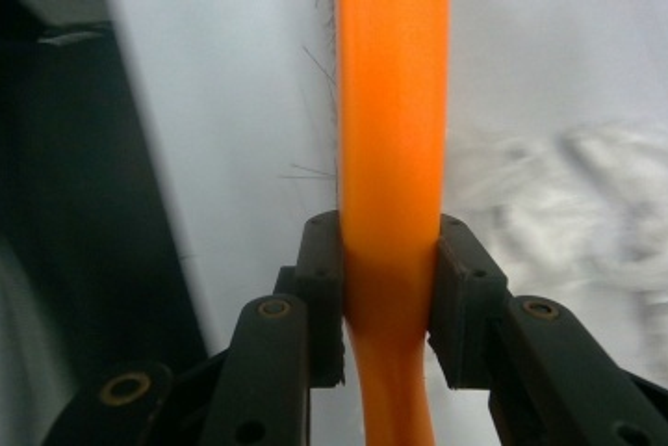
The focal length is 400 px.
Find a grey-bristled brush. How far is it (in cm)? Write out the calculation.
Position in the image: (392, 186)
Endpoints: (340, 223), (438, 223)
Size in pixels = 438 - 340 = 98 px
Real size ≈ 2.2 cm
Depth = focal length × real size / size in pixels = 400 × 2.2 / 98 = 9.0 cm
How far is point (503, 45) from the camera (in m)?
0.156
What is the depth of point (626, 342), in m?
0.146
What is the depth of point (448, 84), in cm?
15.9
